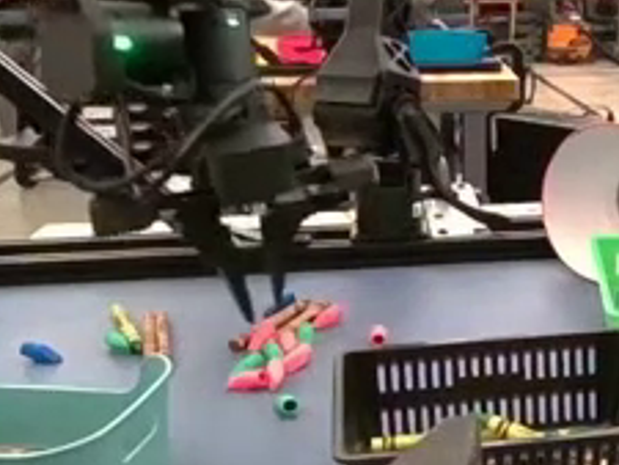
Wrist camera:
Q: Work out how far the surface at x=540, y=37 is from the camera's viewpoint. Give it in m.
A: 4.453
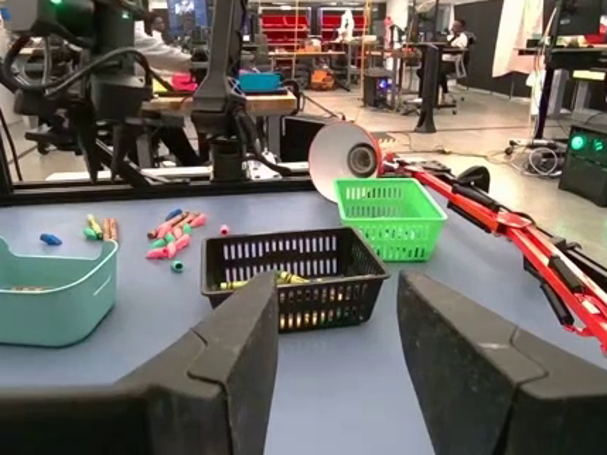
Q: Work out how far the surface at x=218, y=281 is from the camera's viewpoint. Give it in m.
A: 0.453
